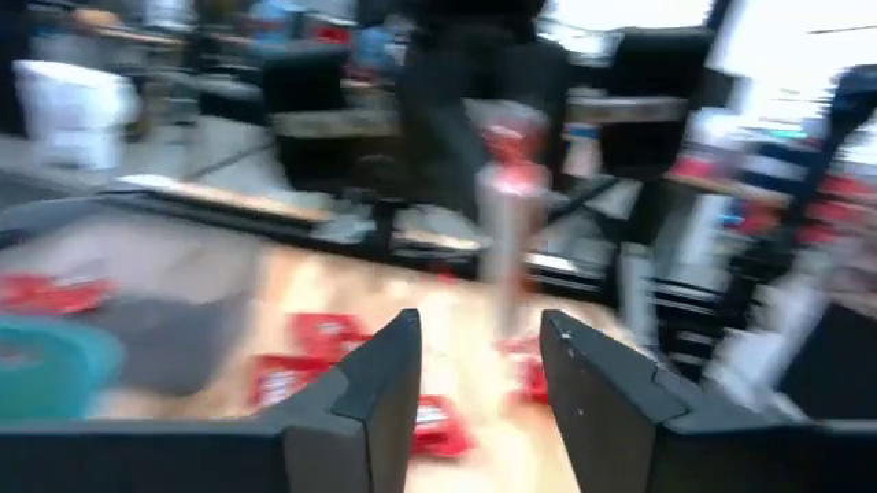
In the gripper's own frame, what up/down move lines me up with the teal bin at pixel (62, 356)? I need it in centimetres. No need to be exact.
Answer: down: 8 cm
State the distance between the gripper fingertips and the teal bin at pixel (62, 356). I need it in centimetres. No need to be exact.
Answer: 26 cm
